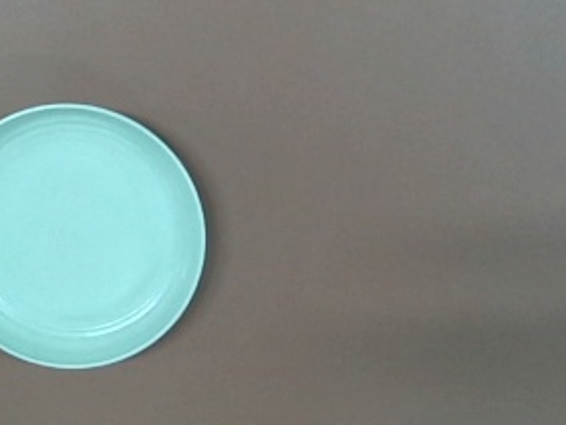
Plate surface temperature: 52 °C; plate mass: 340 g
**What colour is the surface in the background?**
The surface is greyish brown.

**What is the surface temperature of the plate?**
The plate's surface temperature is 52 °C.

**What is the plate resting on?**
The plate is resting on a flat, plain surface.

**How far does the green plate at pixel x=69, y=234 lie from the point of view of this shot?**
57.6 centimeters

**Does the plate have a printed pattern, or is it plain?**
Plain, with no printed pattern

